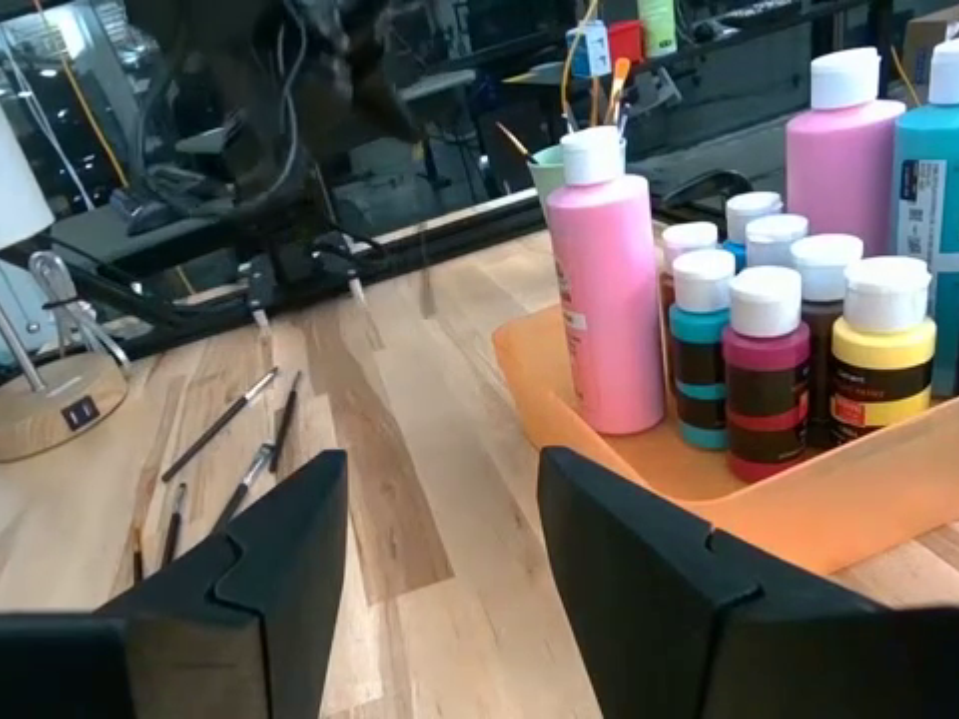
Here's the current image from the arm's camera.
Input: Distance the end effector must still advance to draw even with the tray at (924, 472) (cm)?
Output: 11.2 centimeters.
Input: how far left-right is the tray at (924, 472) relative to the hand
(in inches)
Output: 7.3 inches right.
